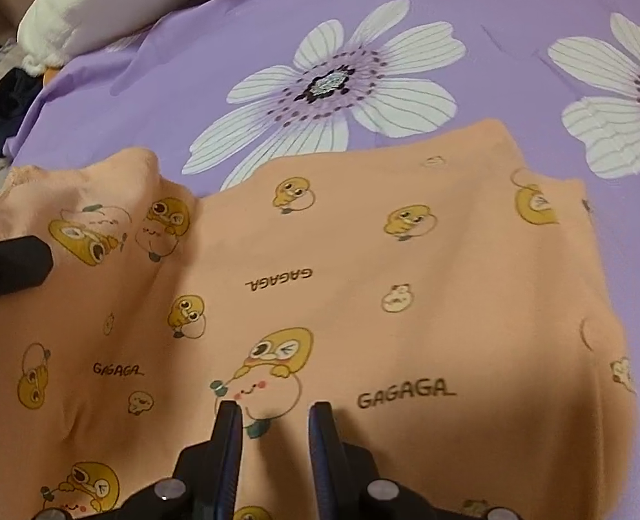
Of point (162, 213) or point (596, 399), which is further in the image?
point (162, 213)

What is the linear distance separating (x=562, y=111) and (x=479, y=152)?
0.277 feet

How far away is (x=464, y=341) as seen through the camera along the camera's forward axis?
122mm

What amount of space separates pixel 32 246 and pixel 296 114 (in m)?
0.231

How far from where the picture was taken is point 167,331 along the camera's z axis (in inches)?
7.49

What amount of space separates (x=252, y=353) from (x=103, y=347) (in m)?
0.076

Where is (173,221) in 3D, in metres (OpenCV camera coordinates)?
(-0.087, -0.024, 0.225)

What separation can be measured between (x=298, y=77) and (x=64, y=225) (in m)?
0.257

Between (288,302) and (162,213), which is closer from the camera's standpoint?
(288,302)

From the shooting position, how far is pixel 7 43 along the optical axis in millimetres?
913

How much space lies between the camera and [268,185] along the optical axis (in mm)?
227

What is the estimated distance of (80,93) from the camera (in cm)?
48.8

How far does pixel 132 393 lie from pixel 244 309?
0.231 feet

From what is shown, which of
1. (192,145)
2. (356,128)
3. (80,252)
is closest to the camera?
(80,252)

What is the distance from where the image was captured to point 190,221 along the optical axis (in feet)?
0.786

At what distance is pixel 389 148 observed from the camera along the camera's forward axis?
0.227 m

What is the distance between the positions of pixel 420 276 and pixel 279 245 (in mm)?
77

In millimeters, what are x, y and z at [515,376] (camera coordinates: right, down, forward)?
(61, 34, 108)

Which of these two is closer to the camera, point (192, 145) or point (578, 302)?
point (578, 302)

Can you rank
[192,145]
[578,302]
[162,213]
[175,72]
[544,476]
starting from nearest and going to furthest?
[544,476]
[578,302]
[162,213]
[192,145]
[175,72]

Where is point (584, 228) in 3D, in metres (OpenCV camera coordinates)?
(0.117, -0.018, 0.146)

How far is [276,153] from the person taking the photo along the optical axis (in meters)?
0.276

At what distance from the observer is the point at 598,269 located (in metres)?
0.135
